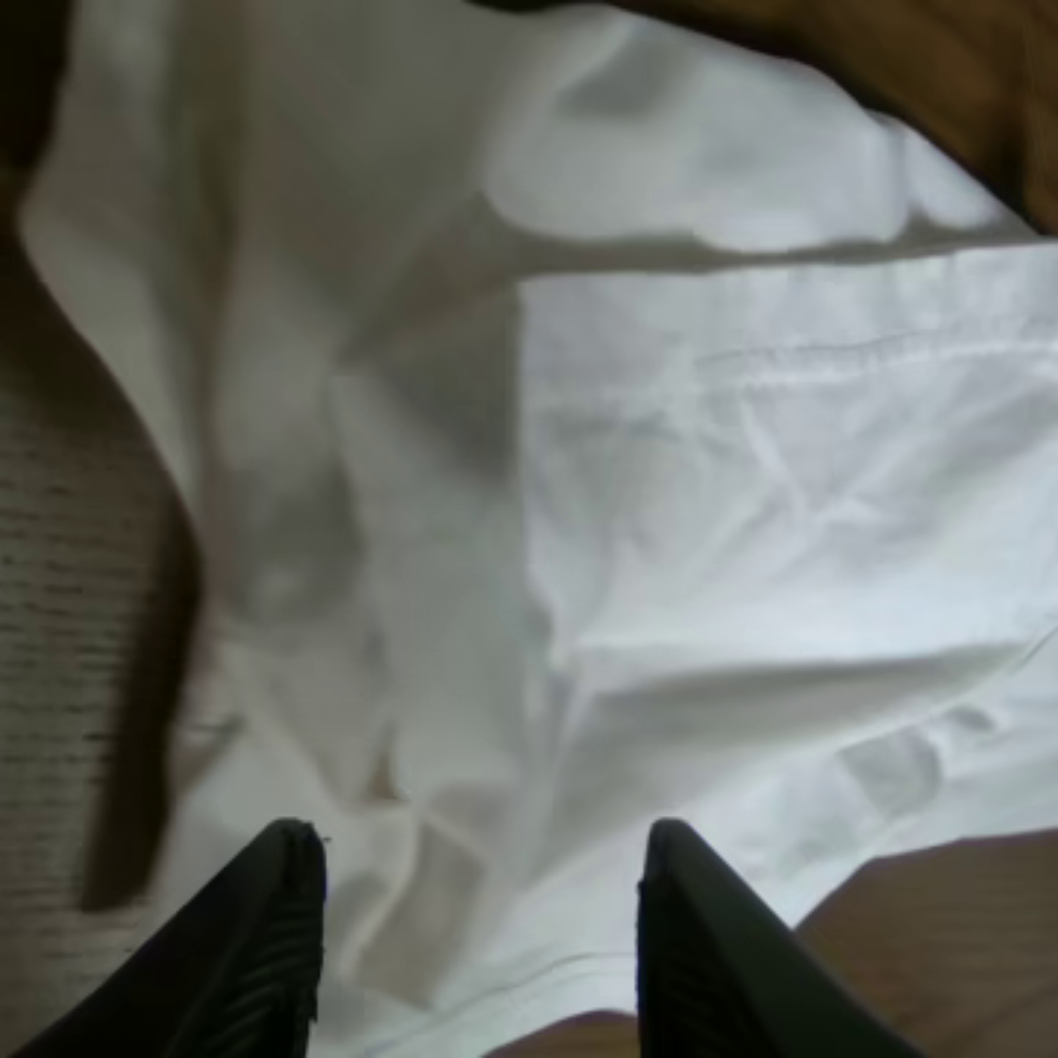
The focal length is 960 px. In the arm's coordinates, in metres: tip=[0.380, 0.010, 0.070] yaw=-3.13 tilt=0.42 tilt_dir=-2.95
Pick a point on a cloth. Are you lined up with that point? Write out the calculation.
Cloth: pixel (742, 524)
Where the gripper would land: (277, 576)
Error right in the picture ≈ 0.088 m
Error up in the picture ≈ 0.000 m
Picture right, in the arm's axes = (cos(yaw), sin(yaw)) = (cos(-3.13), sin(-3.13)) = (-1.000, -0.012)
Picture up, in the arm's axes = (-sin(yaw), cos(yaw)) = (0.012, -1.000)
Move = error right × picture right + error up × picture up = 0.088 × (-1.000, -0.012) + 0.000 × (0.012, -1.000) = (-0.088, -0.001) m
Target = tip + move = (0.380, 0.010) + (-0.088, -0.001) = (0.292, 0.009) m
Distance to move = √((-0.088)² + (-0.001)²) = 0.088 m
Lined up (within 0.02 m)? 0.088 ≥ 0.02, so no
